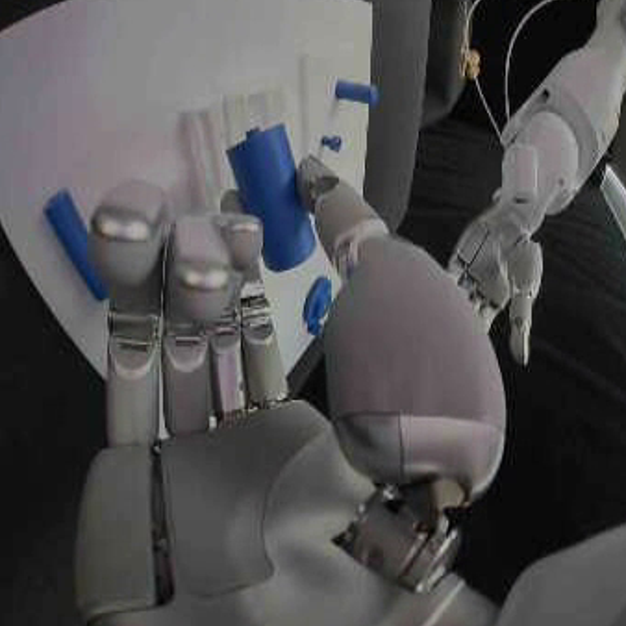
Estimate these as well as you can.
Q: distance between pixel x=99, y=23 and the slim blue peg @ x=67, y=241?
8.7 cm

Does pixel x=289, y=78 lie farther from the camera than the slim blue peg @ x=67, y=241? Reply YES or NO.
YES

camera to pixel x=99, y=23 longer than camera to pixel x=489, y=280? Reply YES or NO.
NO

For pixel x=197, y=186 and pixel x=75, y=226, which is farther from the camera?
Pixel x=197, y=186

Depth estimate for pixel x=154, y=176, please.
11.3 cm

